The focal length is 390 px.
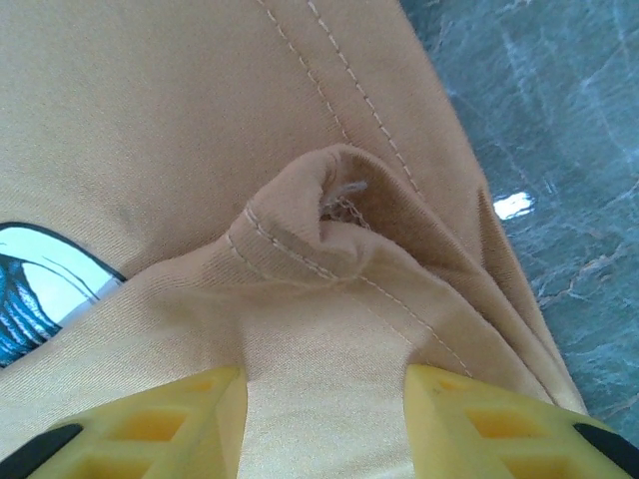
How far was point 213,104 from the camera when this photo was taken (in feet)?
0.235

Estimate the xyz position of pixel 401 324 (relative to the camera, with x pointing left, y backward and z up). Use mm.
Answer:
(-17, -84, -19)

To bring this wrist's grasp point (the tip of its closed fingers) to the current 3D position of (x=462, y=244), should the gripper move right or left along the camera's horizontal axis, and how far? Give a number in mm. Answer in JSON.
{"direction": "right", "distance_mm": 28}

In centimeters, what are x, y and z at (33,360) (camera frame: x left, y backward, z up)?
(7.1, -9.5, -3.1)

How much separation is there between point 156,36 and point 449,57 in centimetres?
5.1

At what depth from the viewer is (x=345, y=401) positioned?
0.098 meters

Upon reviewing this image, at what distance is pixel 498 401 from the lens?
71 millimetres

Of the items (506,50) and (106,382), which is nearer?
(506,50)

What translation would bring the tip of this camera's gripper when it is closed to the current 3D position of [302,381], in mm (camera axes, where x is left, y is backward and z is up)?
(6, -1, 0)

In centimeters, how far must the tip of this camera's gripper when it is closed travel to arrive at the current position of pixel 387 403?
1.8

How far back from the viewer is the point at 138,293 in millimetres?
84

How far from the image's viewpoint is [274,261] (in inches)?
2.87

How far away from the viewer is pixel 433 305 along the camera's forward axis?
0.080 m

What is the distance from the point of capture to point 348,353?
0.089 meters

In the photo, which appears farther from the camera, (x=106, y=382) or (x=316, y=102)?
(x=106, y=382)

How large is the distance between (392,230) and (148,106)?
0.171 feet

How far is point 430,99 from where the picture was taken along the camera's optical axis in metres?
0.069

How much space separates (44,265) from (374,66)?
0.084m

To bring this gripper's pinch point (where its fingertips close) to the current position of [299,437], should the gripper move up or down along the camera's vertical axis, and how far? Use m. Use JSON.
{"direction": "down", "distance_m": 0.021}

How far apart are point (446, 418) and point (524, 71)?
0.201 feet

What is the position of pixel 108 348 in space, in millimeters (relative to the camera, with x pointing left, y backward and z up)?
(51, -92, -27)

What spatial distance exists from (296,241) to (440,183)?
3.0 centimetres

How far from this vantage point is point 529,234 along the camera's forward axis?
0.081m
